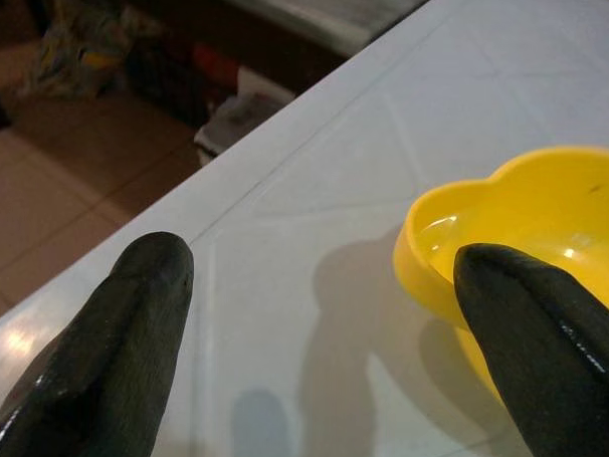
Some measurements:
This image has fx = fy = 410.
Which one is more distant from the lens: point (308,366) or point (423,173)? point (423,173)
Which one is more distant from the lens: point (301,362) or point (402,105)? point (402,105)
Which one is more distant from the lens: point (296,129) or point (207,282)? point (296,129)
